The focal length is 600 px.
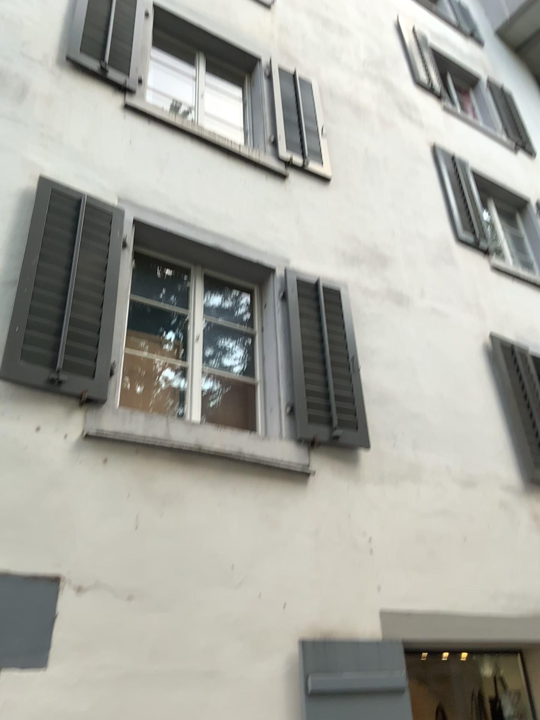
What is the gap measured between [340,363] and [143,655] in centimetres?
226

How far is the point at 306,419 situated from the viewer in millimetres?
3904

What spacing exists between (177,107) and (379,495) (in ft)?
10.9

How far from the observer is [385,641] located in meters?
3.38

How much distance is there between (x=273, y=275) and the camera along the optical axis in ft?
14.5

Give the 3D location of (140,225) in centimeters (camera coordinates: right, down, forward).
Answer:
(-87, -89, 403)

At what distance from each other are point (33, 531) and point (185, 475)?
33.1 inches

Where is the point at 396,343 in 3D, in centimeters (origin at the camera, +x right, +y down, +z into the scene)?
(101, -12, 482)

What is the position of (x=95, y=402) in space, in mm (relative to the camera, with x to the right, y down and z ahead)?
(-936, 235, 3207)

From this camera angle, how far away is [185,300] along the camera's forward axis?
4562 millimetres

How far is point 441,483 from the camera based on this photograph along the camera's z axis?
14.2 ft

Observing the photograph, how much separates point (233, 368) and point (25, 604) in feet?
6.51

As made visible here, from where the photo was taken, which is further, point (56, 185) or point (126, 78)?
point (126, 78)

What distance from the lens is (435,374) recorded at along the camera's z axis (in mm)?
4898

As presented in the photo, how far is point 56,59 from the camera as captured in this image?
4223mm

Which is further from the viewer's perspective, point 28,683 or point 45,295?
point 45,295

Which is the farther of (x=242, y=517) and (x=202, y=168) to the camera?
(x=202, y=168)

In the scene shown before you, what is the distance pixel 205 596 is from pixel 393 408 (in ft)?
6.74

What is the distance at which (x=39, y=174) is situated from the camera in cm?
369

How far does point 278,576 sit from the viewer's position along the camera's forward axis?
329 centimetres

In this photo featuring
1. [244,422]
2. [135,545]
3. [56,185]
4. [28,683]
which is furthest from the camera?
[244,422]

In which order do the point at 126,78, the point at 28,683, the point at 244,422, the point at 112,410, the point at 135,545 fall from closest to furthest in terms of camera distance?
the point at 28,683, the point at 135,545, the point at 112,410, the point at 244,422, the point at 126,78

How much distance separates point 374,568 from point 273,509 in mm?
746
